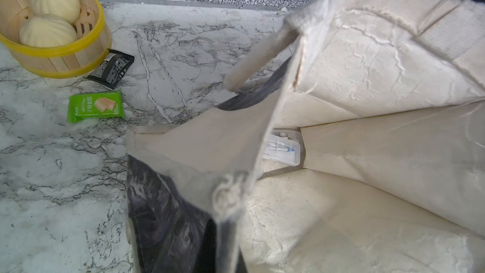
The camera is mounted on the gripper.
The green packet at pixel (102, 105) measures 1.6 inches across.
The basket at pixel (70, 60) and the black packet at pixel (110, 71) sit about 2.4 inches from each other.
